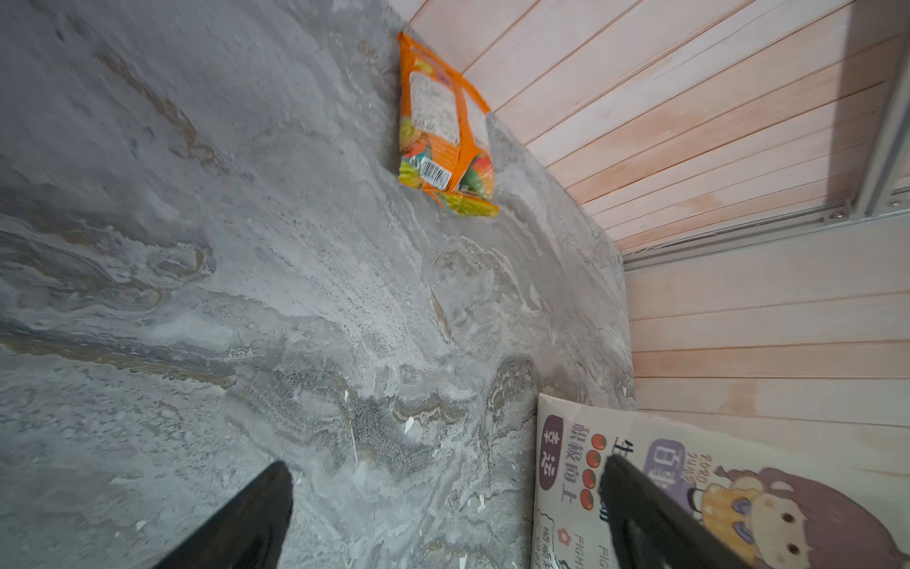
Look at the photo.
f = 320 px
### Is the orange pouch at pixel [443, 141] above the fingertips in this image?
Yes.

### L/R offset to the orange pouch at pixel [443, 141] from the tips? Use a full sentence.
Measured sideways from the fingers, the position of the orange pouch at pixel [443, 141] is 0.003 m left.

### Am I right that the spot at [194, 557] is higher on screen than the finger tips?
No.

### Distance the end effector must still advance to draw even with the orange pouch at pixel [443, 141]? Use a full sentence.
Along the tool axis, the orange pouch at pixel [443, 141] sits beyond the tool tip by 0.250 m.

